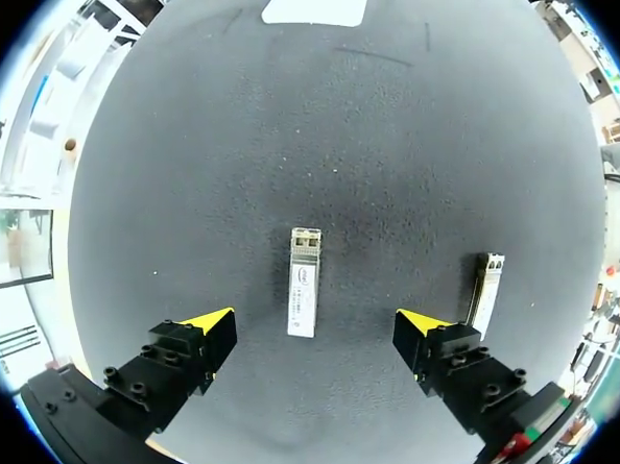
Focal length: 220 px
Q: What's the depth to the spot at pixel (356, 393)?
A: approx. 112 mm
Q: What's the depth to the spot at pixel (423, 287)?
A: approx. 108 mm
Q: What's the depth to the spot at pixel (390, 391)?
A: approx. 110 mm
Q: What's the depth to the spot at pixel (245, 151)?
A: approx. 117 mm
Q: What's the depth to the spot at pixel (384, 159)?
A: approx. 109 mm
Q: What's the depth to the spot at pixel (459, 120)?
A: approx. 103 mm
